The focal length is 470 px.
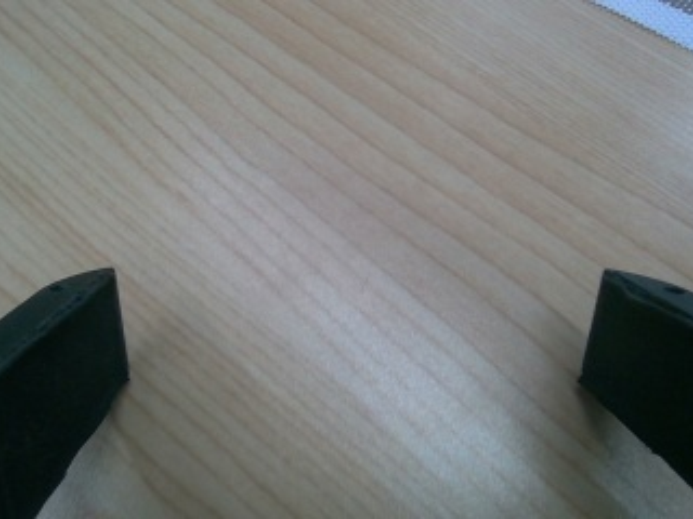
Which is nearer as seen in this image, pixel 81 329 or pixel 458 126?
pixel 81 329

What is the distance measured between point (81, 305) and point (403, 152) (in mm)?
85

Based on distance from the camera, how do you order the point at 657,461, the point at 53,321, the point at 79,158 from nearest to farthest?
the point at 53,321 → the point at 657,461 → the point at 79,158

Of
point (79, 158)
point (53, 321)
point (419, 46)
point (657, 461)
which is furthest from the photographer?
point (419, 46)

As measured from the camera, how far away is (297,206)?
0.377 ft

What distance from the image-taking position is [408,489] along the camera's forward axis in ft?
0.29

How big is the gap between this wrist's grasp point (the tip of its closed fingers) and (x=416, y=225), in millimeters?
22

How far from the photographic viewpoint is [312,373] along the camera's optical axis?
9.8 cm

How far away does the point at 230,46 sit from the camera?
5.42 inches

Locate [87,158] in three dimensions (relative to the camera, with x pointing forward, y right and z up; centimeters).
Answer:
(11.7, -6.7, 2.6)

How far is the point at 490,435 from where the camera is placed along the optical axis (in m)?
0.10

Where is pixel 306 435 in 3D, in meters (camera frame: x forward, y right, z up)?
(0.093, -0.008, -0.035)

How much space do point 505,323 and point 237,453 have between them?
6.3 cm

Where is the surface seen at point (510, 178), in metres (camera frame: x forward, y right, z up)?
(0.122, 0.041, 0.021)

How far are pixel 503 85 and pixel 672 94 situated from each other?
0.154 feet

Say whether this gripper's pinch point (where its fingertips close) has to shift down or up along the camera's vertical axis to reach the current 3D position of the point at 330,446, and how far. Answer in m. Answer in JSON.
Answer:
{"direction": "down", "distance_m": 0.030}

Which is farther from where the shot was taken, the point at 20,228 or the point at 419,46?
the point at 419,46

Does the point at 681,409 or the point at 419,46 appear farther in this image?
the point at 419,46

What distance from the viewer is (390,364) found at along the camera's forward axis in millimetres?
100

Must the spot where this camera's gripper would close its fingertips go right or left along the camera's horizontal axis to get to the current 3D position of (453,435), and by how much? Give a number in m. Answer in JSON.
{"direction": "right", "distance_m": 0.021}

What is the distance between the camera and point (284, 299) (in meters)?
0.10

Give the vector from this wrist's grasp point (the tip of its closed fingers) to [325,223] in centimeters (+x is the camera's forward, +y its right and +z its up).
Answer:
(0.1, -0.5, 1.5)

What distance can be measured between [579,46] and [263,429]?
5.52 inches

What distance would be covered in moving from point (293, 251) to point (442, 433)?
5.0 cm

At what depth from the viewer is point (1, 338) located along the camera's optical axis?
0.06 meters

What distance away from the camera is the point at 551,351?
103 millimetres

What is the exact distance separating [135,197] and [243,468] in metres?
0.07
